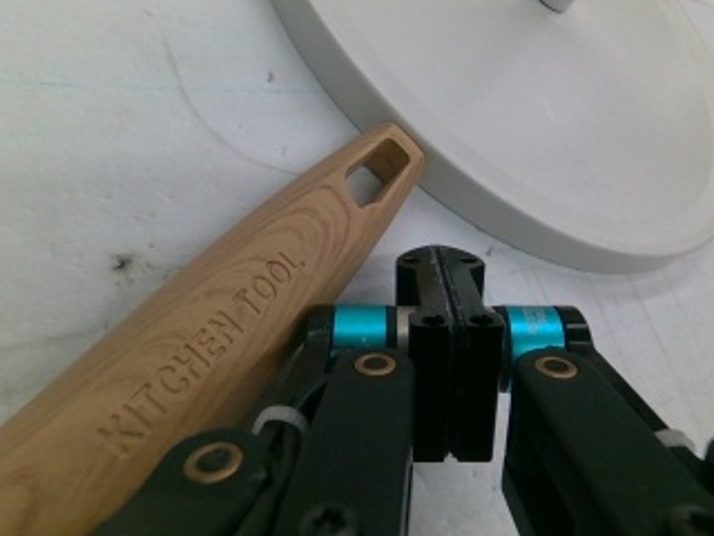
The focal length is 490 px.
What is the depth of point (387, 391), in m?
0.062
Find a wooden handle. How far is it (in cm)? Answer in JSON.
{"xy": [172, 376], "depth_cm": 7.0}
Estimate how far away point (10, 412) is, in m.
0.073
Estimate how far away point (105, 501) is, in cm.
6.1
